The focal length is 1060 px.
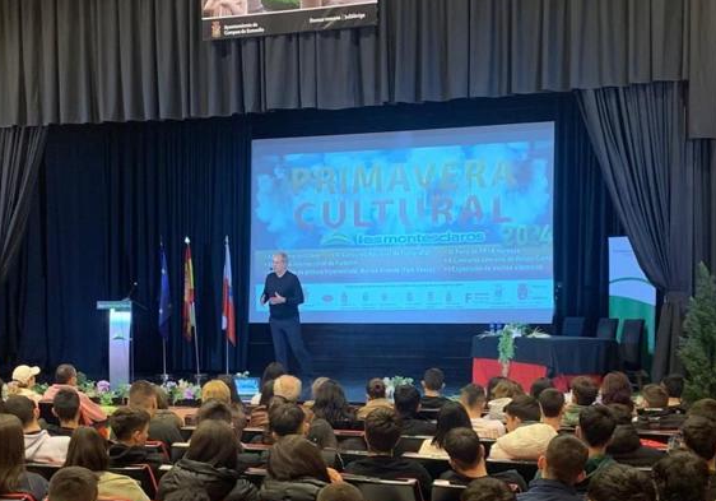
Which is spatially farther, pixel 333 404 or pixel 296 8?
pixel 296 8

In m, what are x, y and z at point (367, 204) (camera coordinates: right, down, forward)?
(0.12, -0.57, 13.42)

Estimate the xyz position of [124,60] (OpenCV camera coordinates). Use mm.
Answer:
(-2529, -2048, 11650)

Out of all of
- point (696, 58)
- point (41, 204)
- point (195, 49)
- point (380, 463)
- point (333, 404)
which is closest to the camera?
point (380, 463)

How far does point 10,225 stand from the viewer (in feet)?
41.3

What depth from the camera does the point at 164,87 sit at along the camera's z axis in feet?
37.7

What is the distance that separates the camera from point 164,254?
15352 mm

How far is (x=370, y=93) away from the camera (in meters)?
10.7

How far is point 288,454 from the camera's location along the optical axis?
4.45 meters

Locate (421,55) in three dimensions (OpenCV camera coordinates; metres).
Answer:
(0.62, -1.90, 10.52)

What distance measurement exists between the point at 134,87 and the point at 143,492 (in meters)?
7.60

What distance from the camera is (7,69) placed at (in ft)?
40.0

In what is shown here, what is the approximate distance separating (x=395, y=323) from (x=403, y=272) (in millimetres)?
679

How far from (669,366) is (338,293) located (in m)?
4.92

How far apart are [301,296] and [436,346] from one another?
189 cm

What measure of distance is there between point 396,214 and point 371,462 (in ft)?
26.2

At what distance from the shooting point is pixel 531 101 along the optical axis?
13.0 metres

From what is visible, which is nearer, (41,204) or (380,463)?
(380,463)

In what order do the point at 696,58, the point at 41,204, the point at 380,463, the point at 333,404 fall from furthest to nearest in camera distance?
the point at 41,204 > the point at 696,58 > the point at 333,404 > the point at 380,463

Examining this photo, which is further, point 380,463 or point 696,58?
point 696,58

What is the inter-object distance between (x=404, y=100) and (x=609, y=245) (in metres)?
3.62

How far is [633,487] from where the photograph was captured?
3077 mm

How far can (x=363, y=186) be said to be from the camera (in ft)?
44.2
